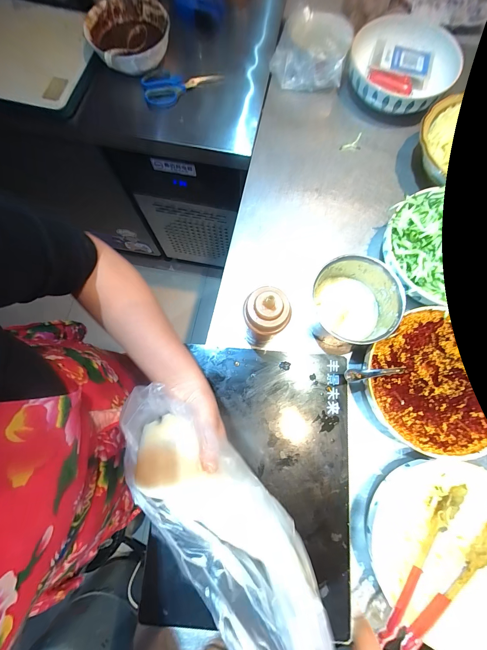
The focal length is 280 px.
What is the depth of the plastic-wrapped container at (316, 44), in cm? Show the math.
Edges: (324, 11), (301, 92)
True size ≈ 18.4 cm
Apparent size = √((324 − 301)² + (92 − 11)²) = 84 px
Depth = focal length × true size ÷ apparent size = 280 × 18.4 ÷ 84 = 61.3 cm
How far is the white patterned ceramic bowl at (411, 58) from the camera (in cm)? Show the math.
Edges: (348, 63), (464, 63)
True size ≈ 26.7 cm
Apparent size = 464 − 348 = 116 px
Depth = focal length × true size ÷ apparent size = 280 × 26.7 ÷ 116 = 64.4 cm
